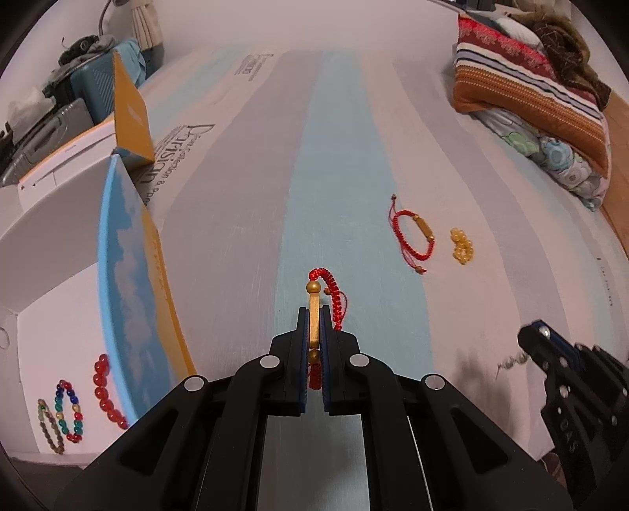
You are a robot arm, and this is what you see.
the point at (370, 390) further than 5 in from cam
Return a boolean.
false

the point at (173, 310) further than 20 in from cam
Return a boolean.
false

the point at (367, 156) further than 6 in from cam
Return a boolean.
true

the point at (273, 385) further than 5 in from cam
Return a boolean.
false

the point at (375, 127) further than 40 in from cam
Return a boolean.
false

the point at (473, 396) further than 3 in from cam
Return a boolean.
true

